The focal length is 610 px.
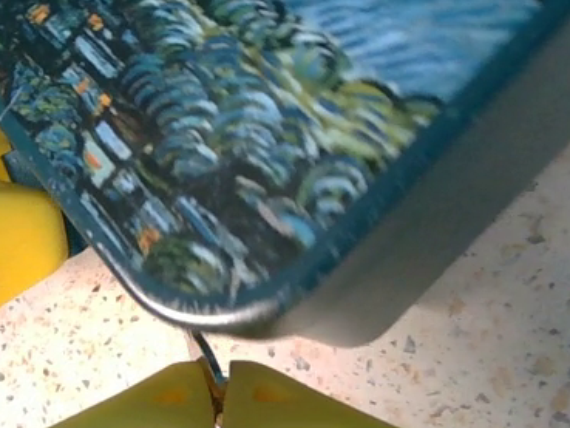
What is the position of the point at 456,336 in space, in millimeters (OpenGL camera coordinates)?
(38, -27, -142)

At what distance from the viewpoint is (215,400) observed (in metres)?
0.079

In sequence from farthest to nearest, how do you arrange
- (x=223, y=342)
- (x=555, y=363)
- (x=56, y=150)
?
(x=223, y=342)
(x=555, y=363)
(x=56, y=150)

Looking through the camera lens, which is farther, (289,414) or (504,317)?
(504,317)

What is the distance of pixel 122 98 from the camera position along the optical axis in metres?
0.073

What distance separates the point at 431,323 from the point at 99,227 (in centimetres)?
9.4

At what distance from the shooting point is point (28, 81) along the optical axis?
78 millimetres

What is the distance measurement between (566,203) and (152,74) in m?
0.101

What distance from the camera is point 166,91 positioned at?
2.80 inches

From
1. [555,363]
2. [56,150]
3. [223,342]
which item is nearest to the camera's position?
[56,150]

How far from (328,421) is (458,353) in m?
0.074

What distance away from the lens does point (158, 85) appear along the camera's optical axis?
0.235 ft

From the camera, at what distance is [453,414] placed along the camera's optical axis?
140mm

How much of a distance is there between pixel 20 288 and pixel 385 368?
0.084 meters

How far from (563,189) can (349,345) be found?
0.188ft

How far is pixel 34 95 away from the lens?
0.253ft

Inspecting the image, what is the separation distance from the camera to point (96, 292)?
0.595ft

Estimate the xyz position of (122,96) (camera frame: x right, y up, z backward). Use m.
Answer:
(-0.020, 0.015, -0.073)

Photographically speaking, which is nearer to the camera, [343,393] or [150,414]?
[150,414]

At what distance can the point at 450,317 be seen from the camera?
5.61 inches

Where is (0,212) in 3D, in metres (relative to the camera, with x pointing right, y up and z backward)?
(-0.051, 0.000, -0.104)

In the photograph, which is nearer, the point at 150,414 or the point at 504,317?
the point at 150,414
